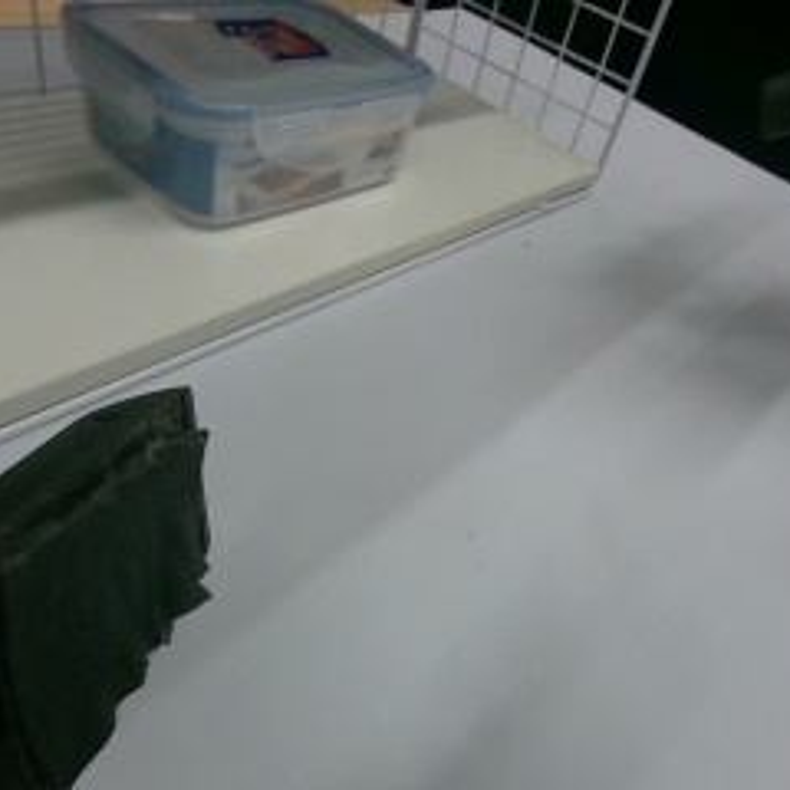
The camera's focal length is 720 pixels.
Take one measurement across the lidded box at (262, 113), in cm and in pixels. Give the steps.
Actual span ~ 12.4 cm
Endpoints: (90, 113), (416, 113)
Span in pixels = 416 - 90 = 326 px
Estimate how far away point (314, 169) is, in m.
0.281
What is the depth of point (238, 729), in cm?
16.0
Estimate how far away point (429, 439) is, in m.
0.241
